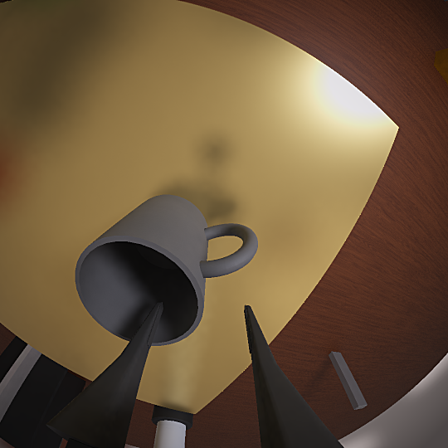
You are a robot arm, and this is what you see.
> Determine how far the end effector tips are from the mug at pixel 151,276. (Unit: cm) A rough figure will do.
7 cm
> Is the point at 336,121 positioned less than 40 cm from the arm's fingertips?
yes
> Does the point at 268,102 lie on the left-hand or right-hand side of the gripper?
right
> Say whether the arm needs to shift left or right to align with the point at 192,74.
left
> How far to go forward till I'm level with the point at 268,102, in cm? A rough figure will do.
8 cm
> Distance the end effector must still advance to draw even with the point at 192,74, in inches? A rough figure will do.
3 in
